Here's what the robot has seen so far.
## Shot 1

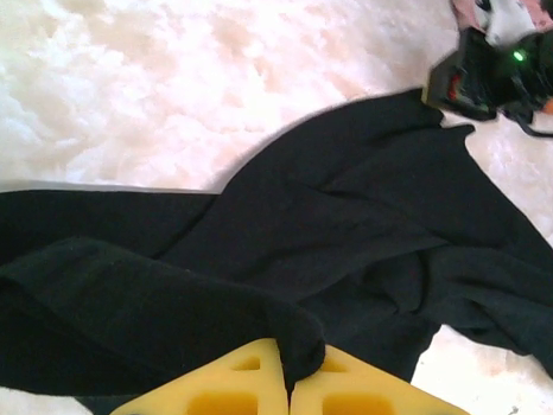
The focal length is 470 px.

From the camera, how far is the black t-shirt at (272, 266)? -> I'd estimate 33.7 cm.
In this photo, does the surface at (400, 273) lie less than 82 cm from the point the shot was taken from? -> Yes
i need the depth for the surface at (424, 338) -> Around 37.4 cm.
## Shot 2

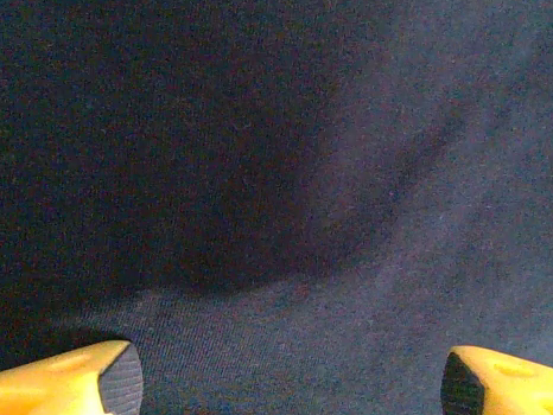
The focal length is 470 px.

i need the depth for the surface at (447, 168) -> 13.5 cm, roughly.
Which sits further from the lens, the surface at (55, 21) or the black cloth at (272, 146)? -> That would be the black cloth at (272, 146).
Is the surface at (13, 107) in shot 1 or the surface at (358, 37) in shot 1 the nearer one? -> The surface at (13, 107) in shot 1 is the nearer one.
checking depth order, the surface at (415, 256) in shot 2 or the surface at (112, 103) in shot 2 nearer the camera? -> That's the surface at (112, 103) in shot 2.
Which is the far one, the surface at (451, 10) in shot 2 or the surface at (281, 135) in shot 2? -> The surface at (451, 10) in shot 2 is the more distant one.
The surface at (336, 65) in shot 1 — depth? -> It's roughly 48.1 cm from the lens.
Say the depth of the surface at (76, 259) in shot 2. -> I'd say 8.9 cm.
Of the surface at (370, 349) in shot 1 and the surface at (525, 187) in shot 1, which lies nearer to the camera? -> The nearer one is the surface at (370, 349) in shot 1.
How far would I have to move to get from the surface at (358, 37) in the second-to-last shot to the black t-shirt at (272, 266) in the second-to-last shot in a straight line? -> 30.6 cm or so.
